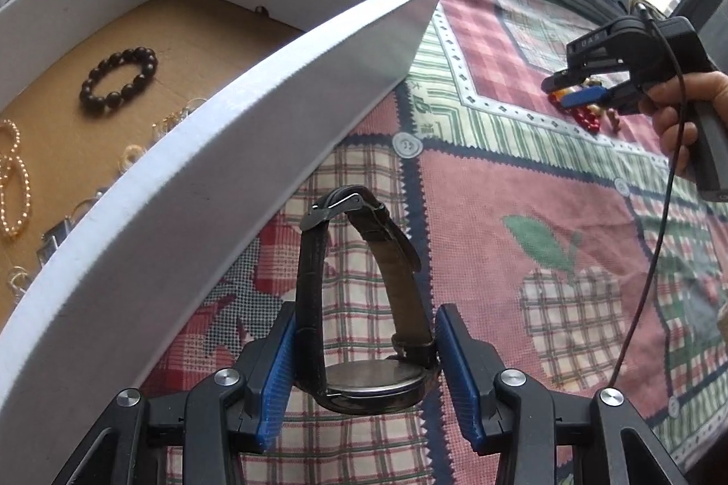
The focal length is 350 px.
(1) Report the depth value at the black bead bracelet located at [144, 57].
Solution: 225 mm.
